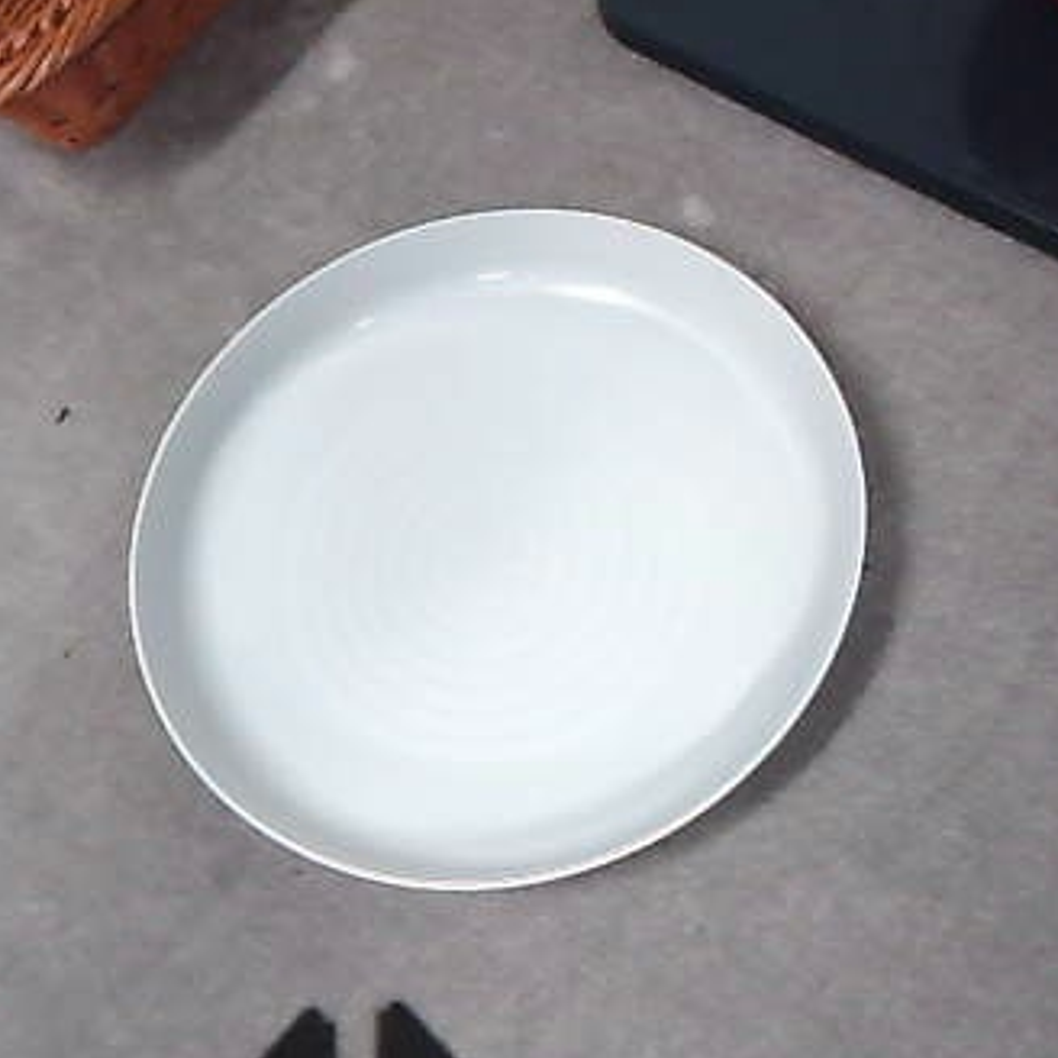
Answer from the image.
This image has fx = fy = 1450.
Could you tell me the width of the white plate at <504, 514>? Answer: Roughly 18.4cm.
